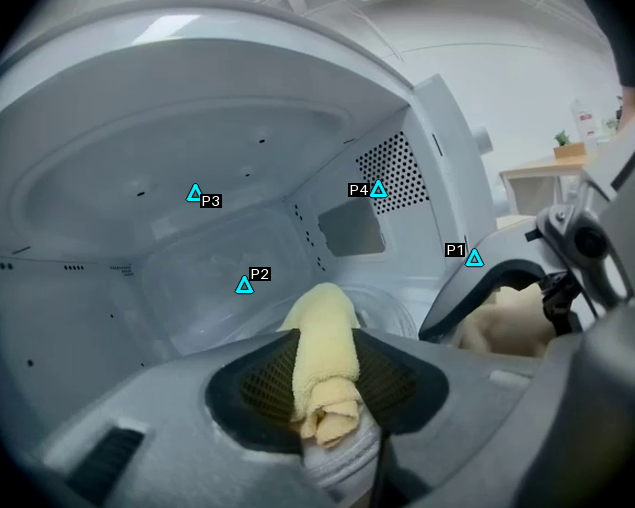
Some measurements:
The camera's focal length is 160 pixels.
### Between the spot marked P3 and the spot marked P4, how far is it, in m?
About 0.201 m, straight-line.

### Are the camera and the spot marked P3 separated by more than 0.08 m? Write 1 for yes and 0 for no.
1

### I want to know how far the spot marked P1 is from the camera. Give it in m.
It's 0.082 m away.

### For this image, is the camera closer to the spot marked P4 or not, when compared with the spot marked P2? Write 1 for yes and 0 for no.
1

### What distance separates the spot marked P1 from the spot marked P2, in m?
Best guess: 0.309 m.

